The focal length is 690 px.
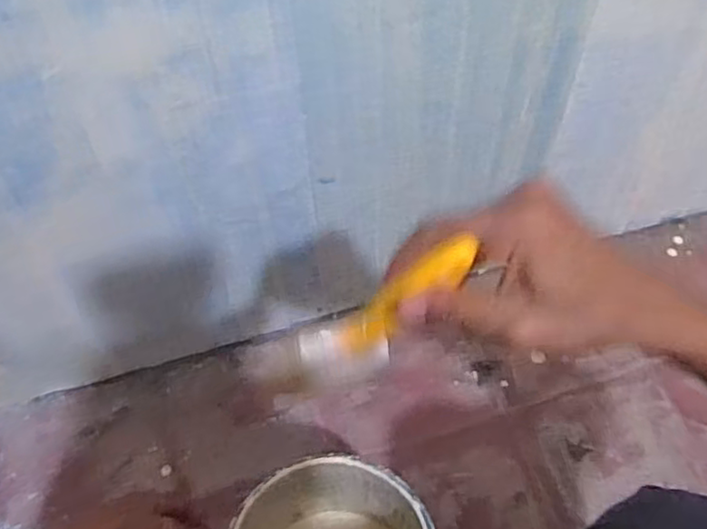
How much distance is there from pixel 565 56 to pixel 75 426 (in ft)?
2.246

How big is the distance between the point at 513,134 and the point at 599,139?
0.122m

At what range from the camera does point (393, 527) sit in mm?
702

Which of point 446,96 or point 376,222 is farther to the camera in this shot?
point 376,222

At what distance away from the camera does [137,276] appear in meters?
0.745

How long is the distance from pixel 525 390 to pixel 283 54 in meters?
0.509

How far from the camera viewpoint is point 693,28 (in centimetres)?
69.3

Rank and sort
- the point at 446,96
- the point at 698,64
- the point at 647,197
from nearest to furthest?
the point at 446,96
the point at 698,64
the point at 647,197

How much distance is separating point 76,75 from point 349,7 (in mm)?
220

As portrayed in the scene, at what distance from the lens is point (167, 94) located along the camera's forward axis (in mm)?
571

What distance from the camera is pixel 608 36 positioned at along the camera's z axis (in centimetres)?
67.1

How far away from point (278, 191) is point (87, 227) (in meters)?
0.187

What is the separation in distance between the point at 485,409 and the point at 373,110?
39.7 cm

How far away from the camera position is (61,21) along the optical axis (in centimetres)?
49.7

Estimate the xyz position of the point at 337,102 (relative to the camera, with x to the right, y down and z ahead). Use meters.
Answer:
(-0.014, -0.149, 0.639)

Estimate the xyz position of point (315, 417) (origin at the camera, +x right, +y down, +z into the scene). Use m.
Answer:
(-0.045, 0.184, 0.835)

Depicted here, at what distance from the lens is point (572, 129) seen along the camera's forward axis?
763 millimetres

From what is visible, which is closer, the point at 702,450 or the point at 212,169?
the point at 212,169

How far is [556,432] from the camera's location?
0.818 m

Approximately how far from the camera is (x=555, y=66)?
0.678 metres

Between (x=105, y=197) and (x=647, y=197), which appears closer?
(x=105, y=197)

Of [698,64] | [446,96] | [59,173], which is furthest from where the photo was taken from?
[698,64]

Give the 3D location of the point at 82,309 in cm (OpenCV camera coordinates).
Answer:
(-29.0, 4.8, 74.9)
